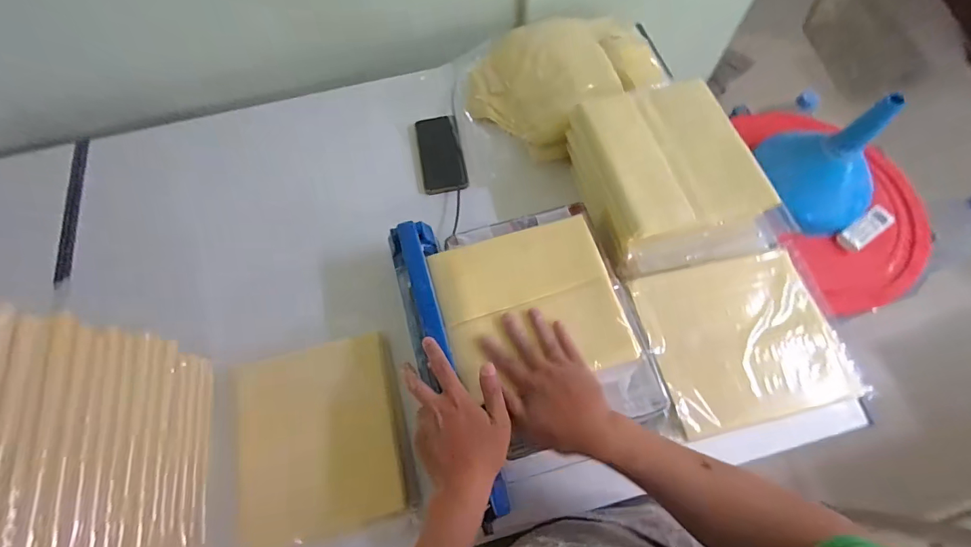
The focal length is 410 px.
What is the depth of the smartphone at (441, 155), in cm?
72.2
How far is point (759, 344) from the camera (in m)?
0.500
